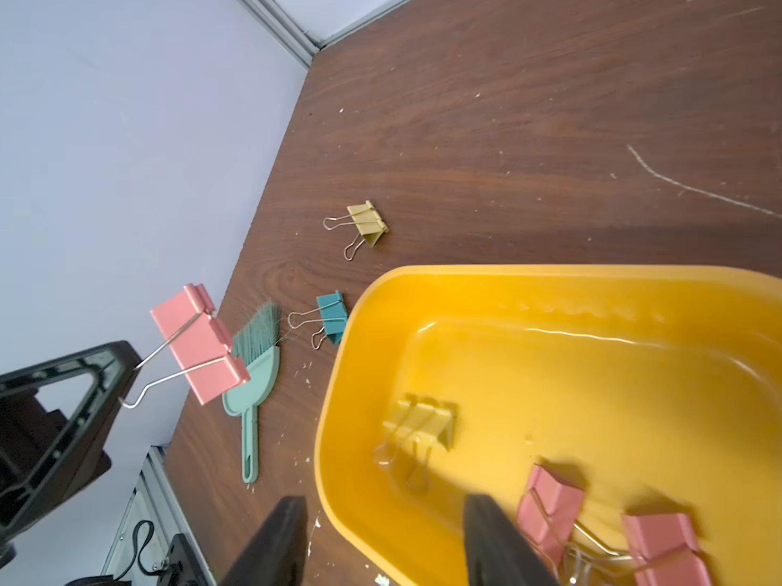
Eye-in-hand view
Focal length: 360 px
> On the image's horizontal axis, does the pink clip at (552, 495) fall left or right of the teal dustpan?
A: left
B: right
B
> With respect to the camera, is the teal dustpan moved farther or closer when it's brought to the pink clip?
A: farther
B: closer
B
